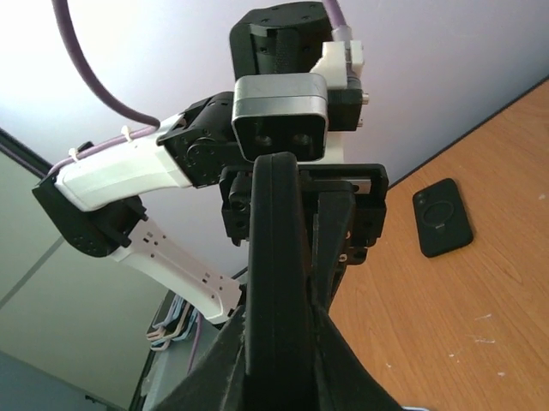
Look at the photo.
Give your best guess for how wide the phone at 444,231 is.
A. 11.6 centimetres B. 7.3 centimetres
B. 7.3 centimetres

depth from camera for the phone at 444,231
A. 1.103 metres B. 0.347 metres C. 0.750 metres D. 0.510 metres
D. 0.510 metres

